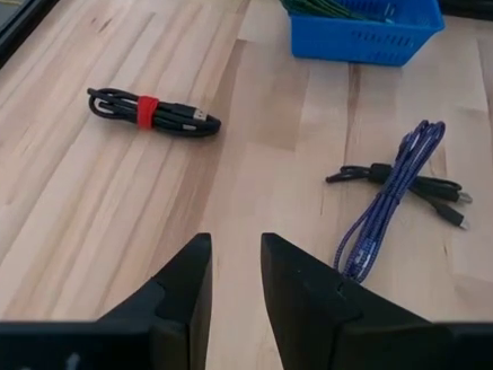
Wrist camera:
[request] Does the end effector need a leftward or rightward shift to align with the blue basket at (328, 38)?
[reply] right
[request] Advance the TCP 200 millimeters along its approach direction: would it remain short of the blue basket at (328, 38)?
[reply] yes
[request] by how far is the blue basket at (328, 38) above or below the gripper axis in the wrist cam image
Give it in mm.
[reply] 73 millimeters up
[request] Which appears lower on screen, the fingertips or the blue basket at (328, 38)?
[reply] the fingertips
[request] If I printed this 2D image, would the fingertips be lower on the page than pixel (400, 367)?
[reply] no
